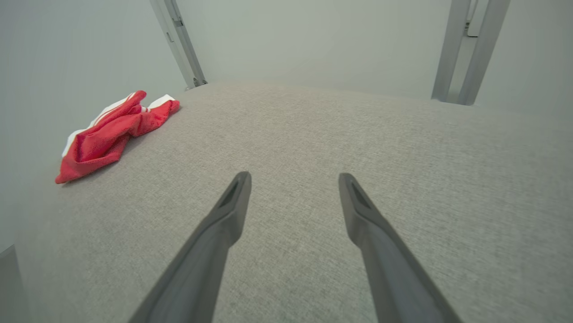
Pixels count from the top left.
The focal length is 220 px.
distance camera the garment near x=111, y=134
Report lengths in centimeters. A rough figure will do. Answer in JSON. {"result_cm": 31}
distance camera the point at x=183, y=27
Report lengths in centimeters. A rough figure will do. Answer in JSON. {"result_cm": 92}
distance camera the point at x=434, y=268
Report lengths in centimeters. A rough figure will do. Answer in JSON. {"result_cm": 14}
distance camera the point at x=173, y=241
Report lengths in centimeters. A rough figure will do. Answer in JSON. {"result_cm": 19}
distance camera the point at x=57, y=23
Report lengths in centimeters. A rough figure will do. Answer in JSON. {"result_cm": 60}
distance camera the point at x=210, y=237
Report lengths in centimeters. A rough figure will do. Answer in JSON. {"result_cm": 7}
